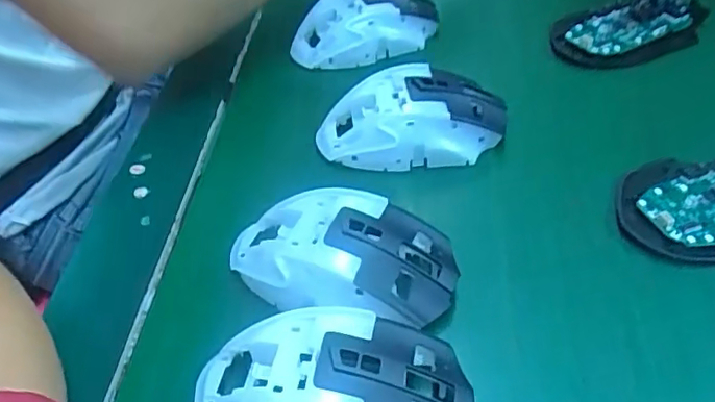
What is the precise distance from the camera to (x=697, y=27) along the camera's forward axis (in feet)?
1.51

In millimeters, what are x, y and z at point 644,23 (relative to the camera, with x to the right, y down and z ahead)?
(206, -127, 457)

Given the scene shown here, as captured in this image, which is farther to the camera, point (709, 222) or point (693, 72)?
point (693, 72)

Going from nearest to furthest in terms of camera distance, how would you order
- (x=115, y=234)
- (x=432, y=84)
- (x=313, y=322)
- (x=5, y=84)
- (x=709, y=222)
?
(x=313, y=322)
(x=709, y=222)
(x=432, y=84)
(x=5, y=84)
(x=115, y=234)

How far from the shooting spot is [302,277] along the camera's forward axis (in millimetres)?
287

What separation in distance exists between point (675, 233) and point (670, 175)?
4.5 centimetres

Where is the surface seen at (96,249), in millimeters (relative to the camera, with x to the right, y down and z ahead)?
(-258, 48, 589)

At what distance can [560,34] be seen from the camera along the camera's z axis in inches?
18.14

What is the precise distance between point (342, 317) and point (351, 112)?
168 mm

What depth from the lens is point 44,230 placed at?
22.41 inches

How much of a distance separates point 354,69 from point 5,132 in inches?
12.95

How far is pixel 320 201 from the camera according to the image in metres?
0.31

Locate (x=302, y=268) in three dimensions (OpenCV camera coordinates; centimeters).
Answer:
(-2.6, 3.2, 28.8)

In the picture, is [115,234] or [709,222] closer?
[709,222]

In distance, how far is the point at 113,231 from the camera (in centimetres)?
58.4

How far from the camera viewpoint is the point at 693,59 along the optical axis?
17.40 inches

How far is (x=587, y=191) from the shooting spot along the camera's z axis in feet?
1.20

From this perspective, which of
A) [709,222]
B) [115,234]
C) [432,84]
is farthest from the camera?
[115,234]

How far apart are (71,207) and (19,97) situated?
112 mm

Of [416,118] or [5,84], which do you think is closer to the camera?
[416,118]

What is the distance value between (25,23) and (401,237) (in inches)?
16.14

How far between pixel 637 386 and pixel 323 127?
0.743 ft

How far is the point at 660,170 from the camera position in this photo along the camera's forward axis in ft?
1.16
